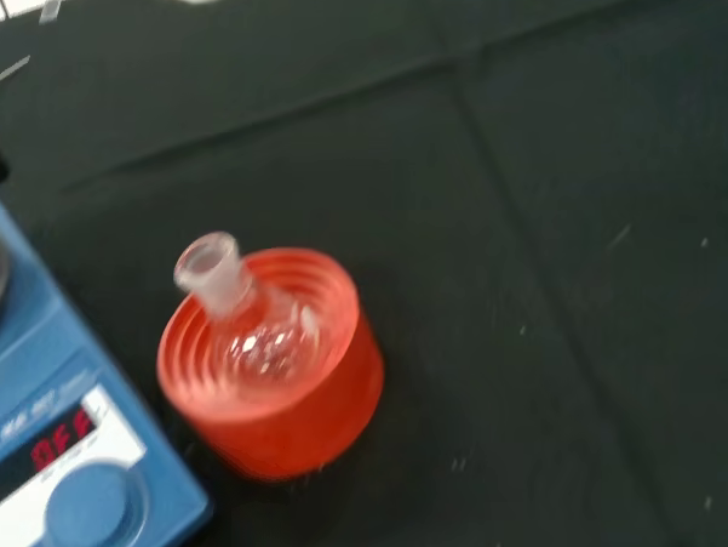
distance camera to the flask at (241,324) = 321 mm.
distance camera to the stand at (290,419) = 309 mm.
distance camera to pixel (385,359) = 366 mm.
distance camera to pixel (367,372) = 338 mm.
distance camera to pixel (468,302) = 376 mm.
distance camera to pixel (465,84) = 499 mm.
